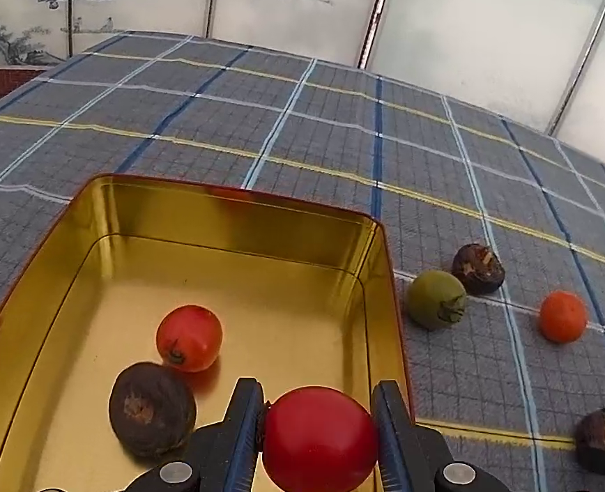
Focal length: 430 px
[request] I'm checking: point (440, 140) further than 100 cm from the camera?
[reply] No.
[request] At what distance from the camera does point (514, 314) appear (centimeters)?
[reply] Somewhere near 28.0 cm.
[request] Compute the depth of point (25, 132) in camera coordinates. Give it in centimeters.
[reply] Maybe 34.8 cm.
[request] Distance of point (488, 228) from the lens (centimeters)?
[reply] 35.7 cm, roughly.
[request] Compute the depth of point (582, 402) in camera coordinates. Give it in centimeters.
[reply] 22.8 cm.
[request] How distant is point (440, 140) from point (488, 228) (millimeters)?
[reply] Around 166 mm.
